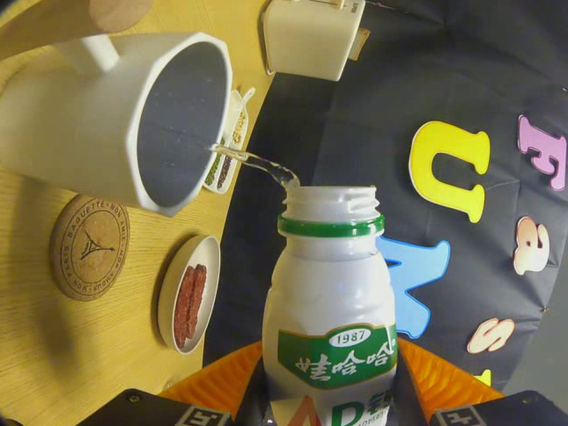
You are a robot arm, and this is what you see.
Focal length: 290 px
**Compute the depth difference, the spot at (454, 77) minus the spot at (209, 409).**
~68.8 cm

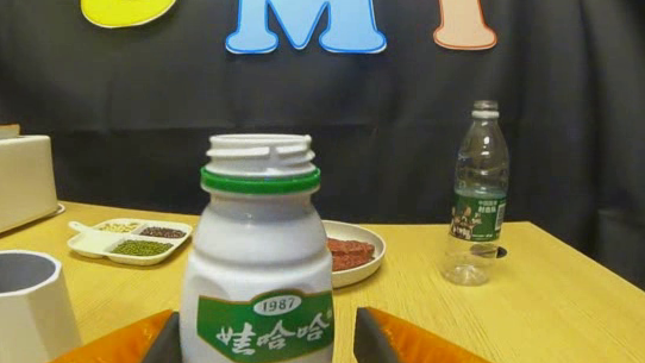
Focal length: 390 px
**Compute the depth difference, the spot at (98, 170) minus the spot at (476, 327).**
~47.3 cm

